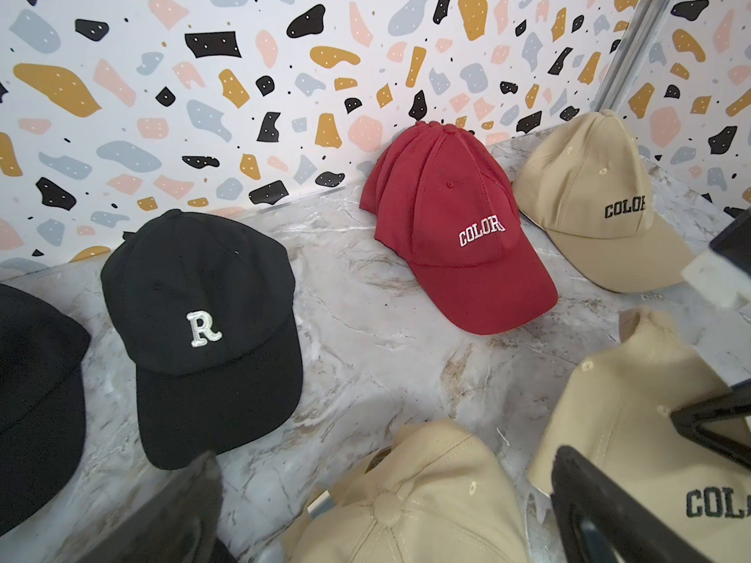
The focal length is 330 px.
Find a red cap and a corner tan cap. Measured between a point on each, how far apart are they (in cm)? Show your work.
Red cap: at (438, 189), depth ≈ 38.3 cm
Corner tan cap: at (583, 183), depth ≈ 43.8 cm
Difference in the image plane ≈ 20.3 cm
Depth difference = 43.8 - 38.3 = 5.5 cm
Distance = sqrt(difference in the image plane^2 + depth difference^2) = sqrt(20.3^2 + 5.5^2) = 21.0 cm
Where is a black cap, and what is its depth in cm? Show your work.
Pixel: (197, 280)
Edges: (179, 211), (239, 445)
Size in pixels = sqrt((239 - 179)^2 + (445 - 211)^2) = 242 px
Physical size ≈ 22.0 cm
Distance from the camera = focal length * physical size / size in pixels = 330 * 22.0 / 242 = 30.0 cm
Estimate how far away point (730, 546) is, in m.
0.20
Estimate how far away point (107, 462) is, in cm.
30.4
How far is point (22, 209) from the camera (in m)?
0.40
